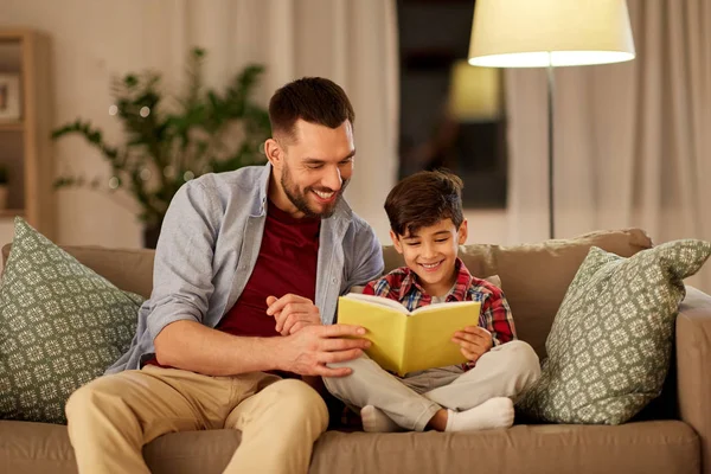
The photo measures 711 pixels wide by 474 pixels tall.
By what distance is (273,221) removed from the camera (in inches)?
102

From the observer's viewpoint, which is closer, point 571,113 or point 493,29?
point 493,29

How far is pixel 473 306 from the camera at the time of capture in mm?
2193

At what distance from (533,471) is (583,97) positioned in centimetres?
310

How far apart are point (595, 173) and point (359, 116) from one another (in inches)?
45.8

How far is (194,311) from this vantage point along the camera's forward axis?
236cm

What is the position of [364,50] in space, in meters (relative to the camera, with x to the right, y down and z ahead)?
(0.04, -0.90, 5.03)

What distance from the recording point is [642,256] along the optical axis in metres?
2.33

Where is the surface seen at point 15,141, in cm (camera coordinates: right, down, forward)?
(-165, -46, 509)

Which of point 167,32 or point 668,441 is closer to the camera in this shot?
point 668,441

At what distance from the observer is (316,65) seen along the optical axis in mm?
5043

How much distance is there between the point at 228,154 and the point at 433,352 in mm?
2964

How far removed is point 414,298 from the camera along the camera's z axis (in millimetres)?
2562

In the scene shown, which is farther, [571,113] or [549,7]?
[571,113]

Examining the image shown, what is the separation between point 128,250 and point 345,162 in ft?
2.41

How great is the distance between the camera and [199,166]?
16.3ft

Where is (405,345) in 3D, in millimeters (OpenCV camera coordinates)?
(104, 224, 2166)

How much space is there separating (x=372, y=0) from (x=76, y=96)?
1.50m

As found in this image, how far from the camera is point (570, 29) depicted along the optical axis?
11.0 feet

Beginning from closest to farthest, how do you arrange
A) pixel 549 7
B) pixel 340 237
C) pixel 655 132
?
pixel 340 237 → pixel 549 7 → pixel 655 132

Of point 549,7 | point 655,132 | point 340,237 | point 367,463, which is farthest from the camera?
point 655,132

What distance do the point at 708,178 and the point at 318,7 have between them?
2012 mm

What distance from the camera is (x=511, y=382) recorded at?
2264 mm
